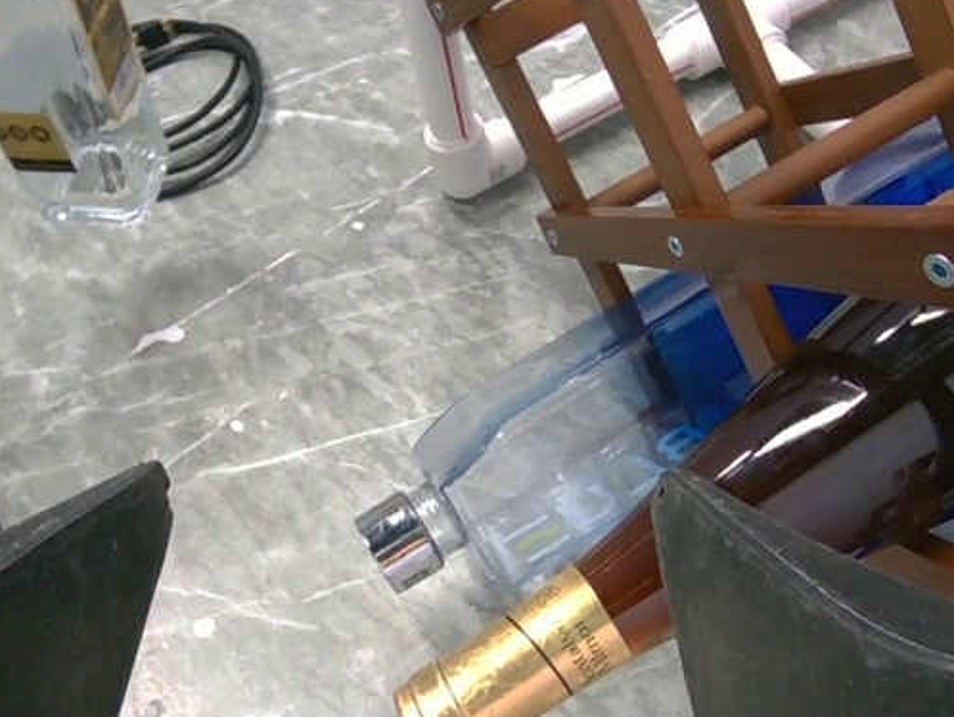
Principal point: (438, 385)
Operator: Using the camera's axis convention (x right, y down, z forward), give the vector in inches that goes from the gripper's fingertips to the wine bottle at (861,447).
Robot: (4.7, -0.1, 2.8)
